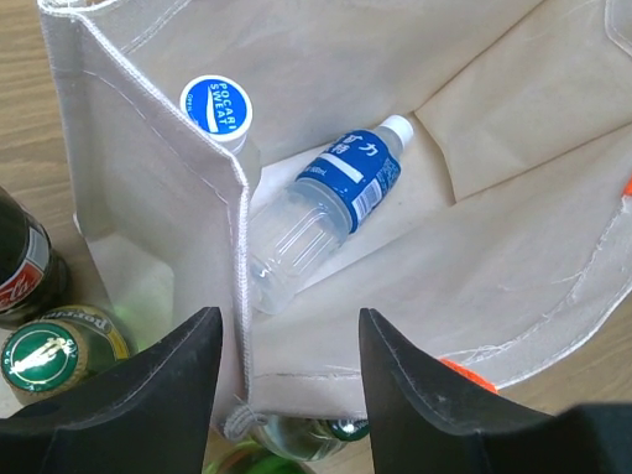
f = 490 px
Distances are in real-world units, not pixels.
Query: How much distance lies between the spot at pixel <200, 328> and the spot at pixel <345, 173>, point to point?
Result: approximately 27.1 cm
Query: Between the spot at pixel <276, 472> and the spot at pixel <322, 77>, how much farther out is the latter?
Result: approximately 6.8 cm
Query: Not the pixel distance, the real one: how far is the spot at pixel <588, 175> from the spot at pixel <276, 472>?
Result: approximately 25.3 cm
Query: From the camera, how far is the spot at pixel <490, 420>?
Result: approximately 6.6 cm
